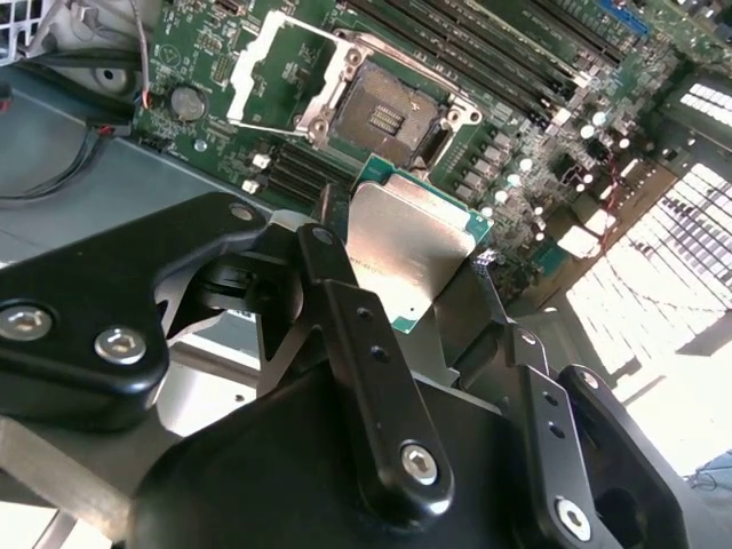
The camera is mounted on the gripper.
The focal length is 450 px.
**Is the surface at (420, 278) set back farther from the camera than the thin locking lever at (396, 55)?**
no

